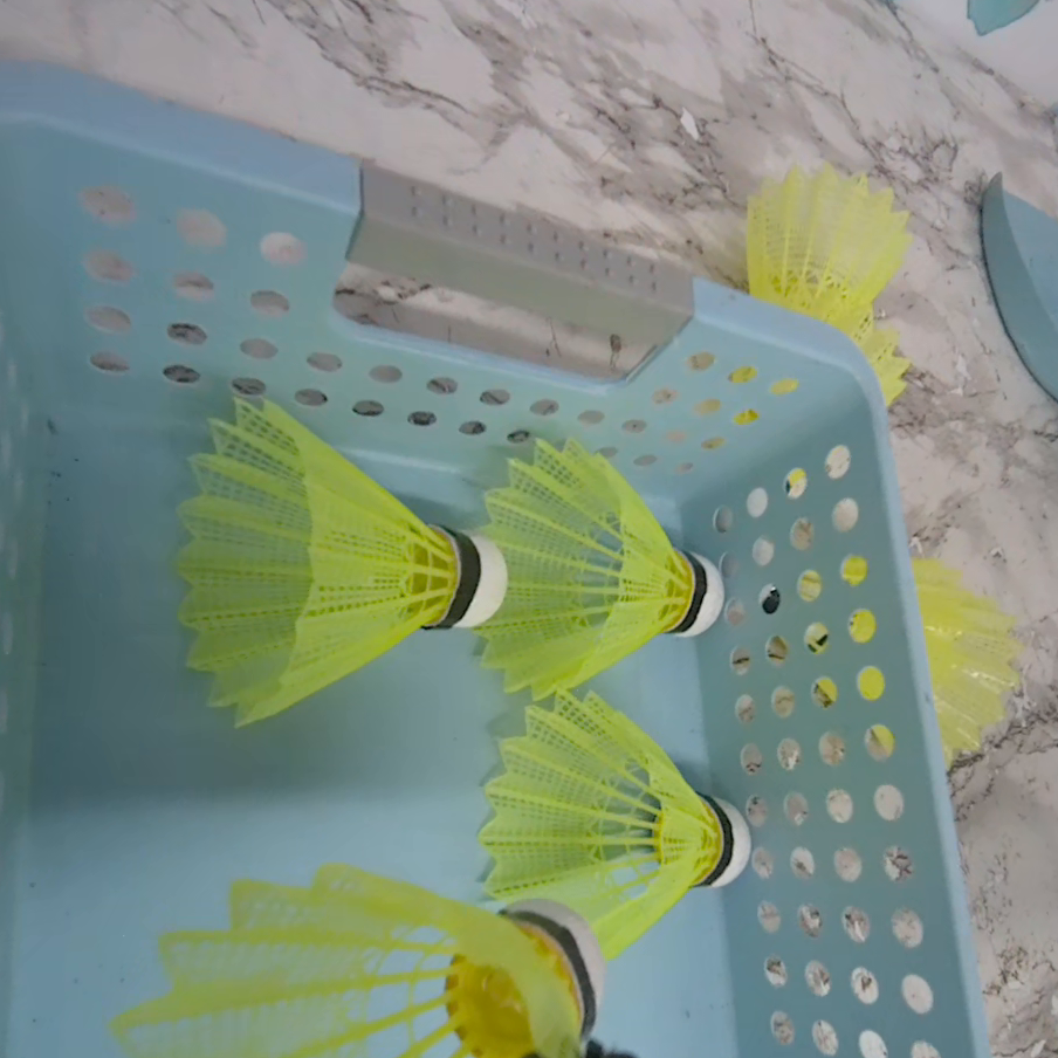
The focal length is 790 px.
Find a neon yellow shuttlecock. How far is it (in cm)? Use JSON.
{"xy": [313, 570], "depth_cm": 17.8}
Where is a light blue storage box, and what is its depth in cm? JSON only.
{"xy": [125, 258], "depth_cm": 14.7}
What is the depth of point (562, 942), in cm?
11.9
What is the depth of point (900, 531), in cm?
20.5
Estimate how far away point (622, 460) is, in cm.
23.8
